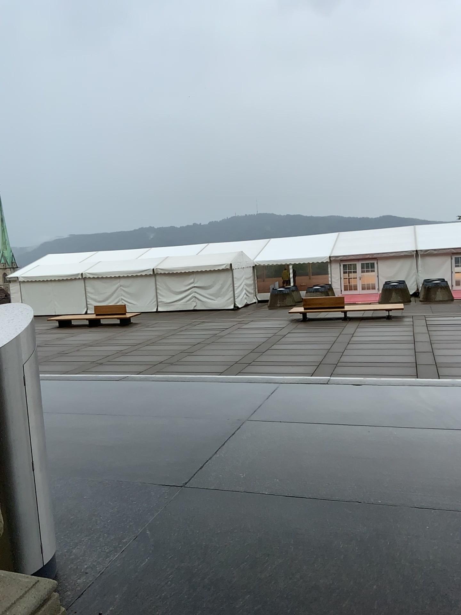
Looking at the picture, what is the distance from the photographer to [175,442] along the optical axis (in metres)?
4.03

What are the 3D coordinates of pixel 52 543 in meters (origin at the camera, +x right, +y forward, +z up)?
(-0.83, 2.38, -1.10)

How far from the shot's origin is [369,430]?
4.10 meters

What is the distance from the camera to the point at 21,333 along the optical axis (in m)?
2.23

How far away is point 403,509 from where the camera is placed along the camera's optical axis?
2.81 metres

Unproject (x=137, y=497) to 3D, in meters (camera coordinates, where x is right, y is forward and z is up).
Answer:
(-0.58, 3.15, -1.18)

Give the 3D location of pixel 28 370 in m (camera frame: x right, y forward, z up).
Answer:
(-0.89, 2.26, -0.28)

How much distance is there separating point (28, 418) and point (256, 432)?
2.28 meters

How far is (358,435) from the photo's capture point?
4.01 meters

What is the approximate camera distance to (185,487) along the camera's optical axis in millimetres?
3242

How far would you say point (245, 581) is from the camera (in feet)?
7.43

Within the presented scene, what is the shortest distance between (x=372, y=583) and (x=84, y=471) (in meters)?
2.16

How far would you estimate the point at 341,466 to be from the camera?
3.44m

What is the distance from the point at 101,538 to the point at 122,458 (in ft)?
3.54

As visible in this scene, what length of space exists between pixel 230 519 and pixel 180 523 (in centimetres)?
28

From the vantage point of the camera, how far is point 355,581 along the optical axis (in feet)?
7.26
